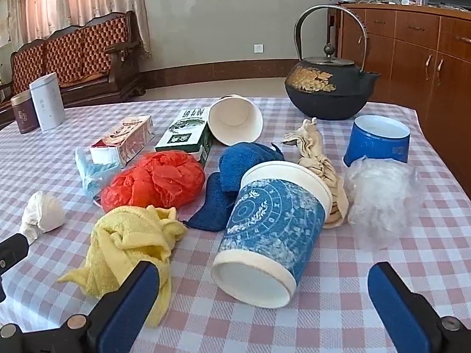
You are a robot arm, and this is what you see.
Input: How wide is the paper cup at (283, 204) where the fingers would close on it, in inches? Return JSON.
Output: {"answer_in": 2.2}
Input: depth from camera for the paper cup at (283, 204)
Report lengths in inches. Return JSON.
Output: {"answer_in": 6.8}
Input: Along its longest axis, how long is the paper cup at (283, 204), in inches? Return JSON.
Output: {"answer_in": 4.0}
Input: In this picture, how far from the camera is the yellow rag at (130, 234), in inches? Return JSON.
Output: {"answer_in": 6.5}
